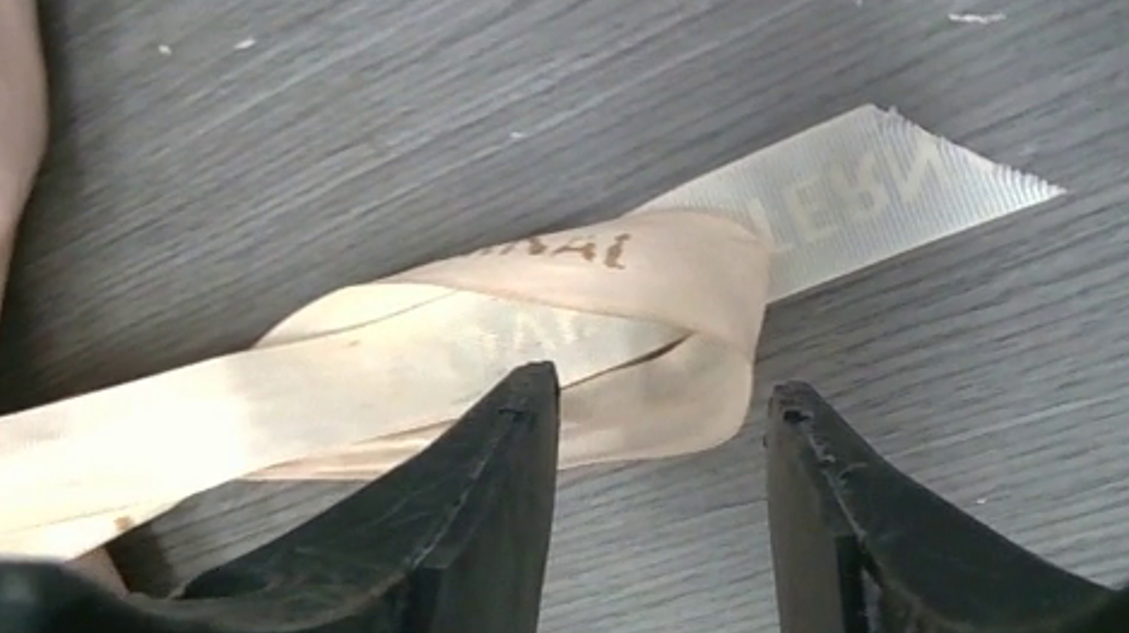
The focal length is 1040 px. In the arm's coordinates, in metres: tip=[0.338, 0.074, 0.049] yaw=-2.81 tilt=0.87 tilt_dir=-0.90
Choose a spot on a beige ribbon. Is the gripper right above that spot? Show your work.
Beige ribbon: pixel (631, 294)
Going straight down, the gripper lands at: (729, 370)
Error right in the image ≈ -0.015 m
Error up in the image ≈ 0.012 m
Image right, in the arm's axes = (cos(yaw), sin(yaw)) = (cos(-2.81), sin(-2.81)) = (-0.946, -0.326)
Image up, in the arm's axes = (-sin(yaw), cos(yaw)) = (0.326, -0.946)
Move = error right × image right + error up × image up = -0.015 × (-0.946, -0.326) + 0.012 × (0.326, -0.946) = (0.018, -0.006) m
Target = tip + move = (0.338, 0.074) + (0.018, -0.006) = (0.356, 0.068) m
Length of the move = √(0.018² + (-0.006)²) = 0.019 m
Lined up (within 0.02 m)? 0.019 < 0.02, so yes
